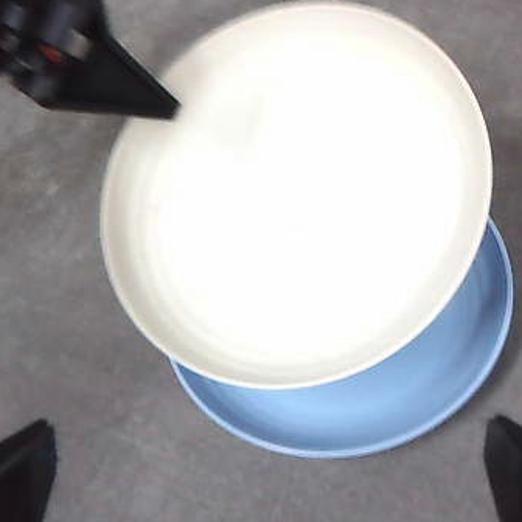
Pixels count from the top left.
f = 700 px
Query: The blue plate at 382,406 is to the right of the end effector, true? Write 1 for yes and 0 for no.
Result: 1
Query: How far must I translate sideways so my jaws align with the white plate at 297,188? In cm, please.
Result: Close to 1.4 cm to the right.
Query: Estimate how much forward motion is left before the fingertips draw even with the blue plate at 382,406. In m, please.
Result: 0.219 m forward.
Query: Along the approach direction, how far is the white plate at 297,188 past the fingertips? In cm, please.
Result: Something like 25.8 cm.
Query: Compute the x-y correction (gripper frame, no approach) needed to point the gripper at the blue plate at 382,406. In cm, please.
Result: The gripper should go 6.0 cm to the right and 13.0 cm down.
